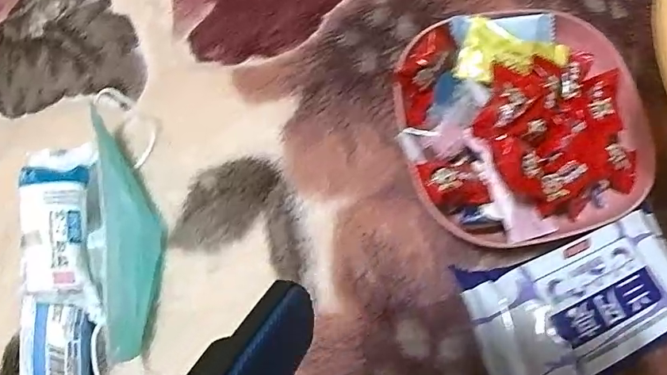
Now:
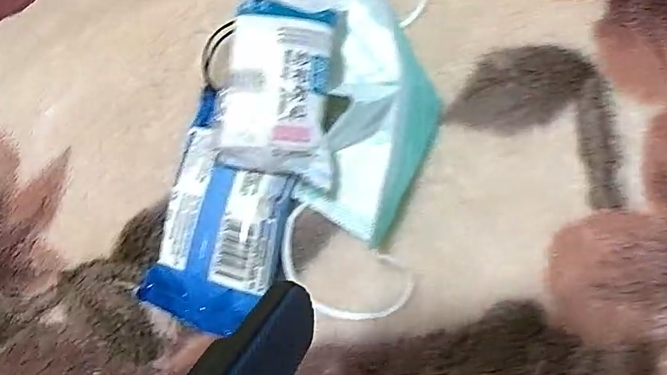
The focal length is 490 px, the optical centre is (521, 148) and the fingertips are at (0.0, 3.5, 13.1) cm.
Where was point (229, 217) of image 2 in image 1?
[49, 341]
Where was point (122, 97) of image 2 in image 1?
out of view
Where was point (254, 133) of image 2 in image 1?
[43, 280]
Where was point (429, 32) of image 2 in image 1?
[158, 164]
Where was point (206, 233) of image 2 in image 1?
[39, 355]
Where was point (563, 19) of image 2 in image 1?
[257, 126]
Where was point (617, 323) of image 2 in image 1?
out of view
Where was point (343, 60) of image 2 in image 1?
[97, 205]
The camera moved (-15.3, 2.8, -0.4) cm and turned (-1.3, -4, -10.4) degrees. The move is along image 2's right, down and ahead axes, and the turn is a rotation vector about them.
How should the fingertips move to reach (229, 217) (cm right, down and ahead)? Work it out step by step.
Match in image 1: (49, 341)
Lens distortion: too large to triangulate
Estimated depth ≈ 19.7 cm
Right of the camera ≈ -13.6 cm
Down from the camera ≈ 3.2 cm
From the fingertips = (right, down, depth) - fingertips = (-13.6, 3.2, 19.7) - (0.0, 3.5, 13.1) = (-13.6, -0.3, 6.6) cm
Between the fingers? no
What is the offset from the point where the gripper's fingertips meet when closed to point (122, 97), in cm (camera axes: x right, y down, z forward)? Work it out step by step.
Match in image 1: out of view, so can't triangulate
Estimated depth ≈ 21.9 cm
Right of the camera ≈ -23.8 cm
Down from the camera ≈ -3.1 cm
From the fingertips = (right, down, depth) - fingertips = (-23.8, -3.1, 21.9) - (0.0, 3.5, 13.1) = (-23.8, -6.6, 8.8) cm
Between the fingers? no
